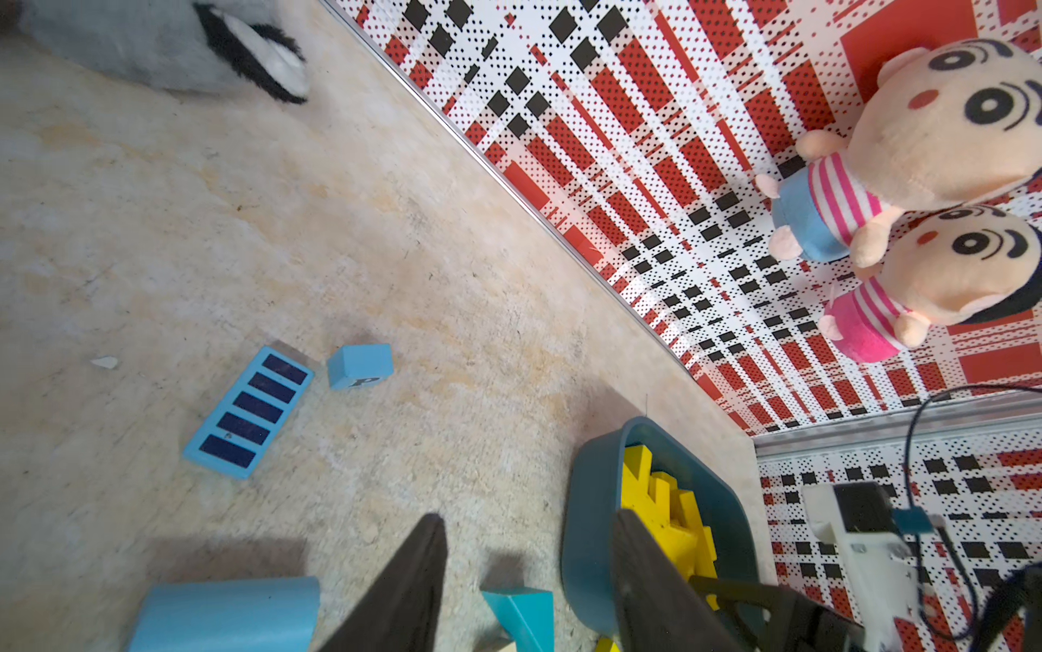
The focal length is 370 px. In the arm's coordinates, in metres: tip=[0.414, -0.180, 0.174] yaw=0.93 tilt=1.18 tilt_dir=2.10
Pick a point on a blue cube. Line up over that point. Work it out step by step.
Blue cube: at (360, 365)
Going straight down, the gripper lands at: (319, 546)
Gap right in the picture: about -0.011 m, ignoring height (the point only appears right of the landing spot because of the viewpoint)
Gap up in the picture: about 0.085 m
Picture right, in the arm's axes = (cos(yaw), sin(yaw)) = (cos(0.93), sin(0.93)) = (0.598, 0.802)
Picture up, in the arm's axes = (-sin(yaw), cos(yaw)) = (-0.802, 0.598)
Move = gap right * picture right + gap up * picture up = -0.011 * (0.598, 0.802) + 0.085 * (-0.802, 0.598) = (-0.075, 0.042) m
Target = tip + move = (0.414, -0.180) + (-0.075, 0.042) = (0.339, -0.138) m
Distance to move = sqrt((-0.075)^2 + 0.042^2) = 0.086 m
Lined up to begin with (within 0.02 m)? 0.086 >= 0.02, so no
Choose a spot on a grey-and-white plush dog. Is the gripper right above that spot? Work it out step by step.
Grey-and-white plush dog: at (164, 44)
Going straight down, the gripper lands at: (319, 546)
Gap right in the picture: about -0.143 m
Gap up in the picture: about 0.192 m
Picture right, in the arm's axes = (cos(yaw), sin(yaw)) = (cos(0.93), sin(0.93)) = (0.598, 0.802)
Picture up, in the arm's axes = (-sin(yaw), cos(yaw)) = (-0.802, 0.598)
Move = gap right * picture right + gap up * picture up = -0.143 * (0.598, 0.802) + 0.192 * (-0.802, 0.598) = (-0.239, 0.000) m
Target = tip + move = (0.414, -0.180) + (-0.239, 0.000) = (0.175, -0.180) m
Distance to move = sqrt((-0.239)^2 + 0.000^2) = 0.239 m
Lined up (within 0.02 m)? 0.239 >= 0.02, so no
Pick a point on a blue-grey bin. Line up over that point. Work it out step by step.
Blue-grey bin: at (595, 490)
Going straight down, the gripper lands at: (319, 546)
Gap right in the picture: about 0.186 m
Gap up in the picture: about 0.040 m
Picture right, in the arm's axes = (cos(yaw), sin(yaw)) = (cos(0.93), sin(0.93)) = (0.598, 0.802)
Picture up, in the arm's axes = (-sin(yaw), cos(yaw)) = (-0.802, 0.598)
Move = gap right * picture right + gap up * picture up = 0.186 * (0.598, 0.802) + 0.040 * (-0.802, 0.598) = (0.079, 0.173) m
Target = tip + move = (0.414, -0.180) + (0.079, 0.173) = (0.493, -0.007) m
Distance to move = sqrt(0.079^2 + 0.173^2) = 0.190 m
Lined up to begin with (within 0.02 m)? 0.190 >= 0.02, so no
